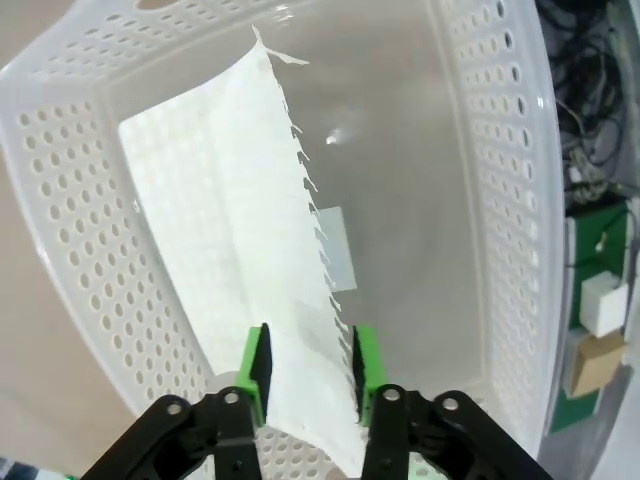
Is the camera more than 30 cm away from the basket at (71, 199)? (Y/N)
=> N
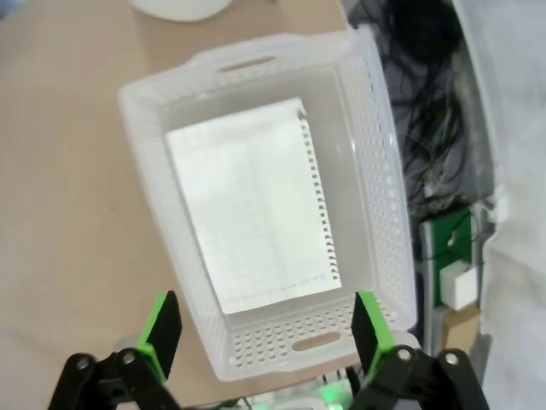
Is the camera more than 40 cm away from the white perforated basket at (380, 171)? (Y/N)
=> N
